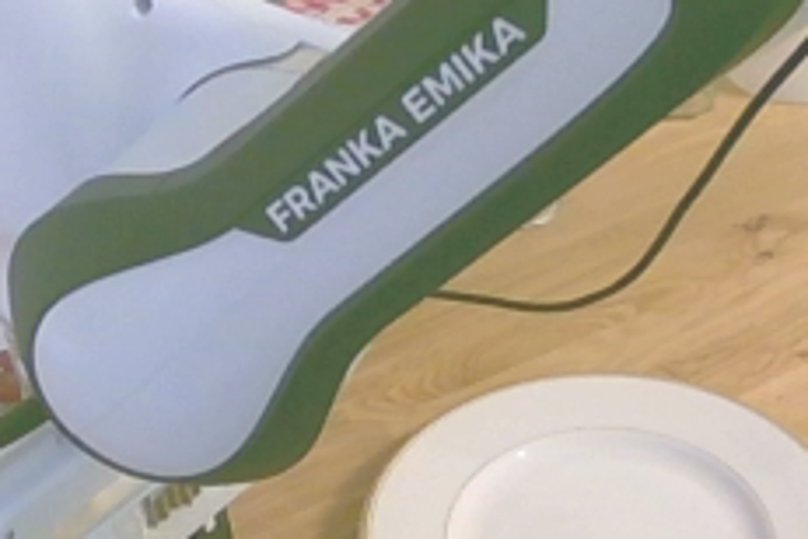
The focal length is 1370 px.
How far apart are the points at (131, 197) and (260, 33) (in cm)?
10.4
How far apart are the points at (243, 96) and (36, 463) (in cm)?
17.5
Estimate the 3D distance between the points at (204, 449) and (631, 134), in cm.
14.7
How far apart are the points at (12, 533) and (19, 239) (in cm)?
10.8
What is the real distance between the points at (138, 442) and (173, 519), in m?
0.198
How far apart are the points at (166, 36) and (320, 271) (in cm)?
13.4
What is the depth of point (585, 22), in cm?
30.4
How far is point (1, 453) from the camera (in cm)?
49.8
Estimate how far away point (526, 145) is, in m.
0.321
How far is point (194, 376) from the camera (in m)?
0.362
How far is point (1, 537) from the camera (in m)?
0.492
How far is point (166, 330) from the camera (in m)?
0.357
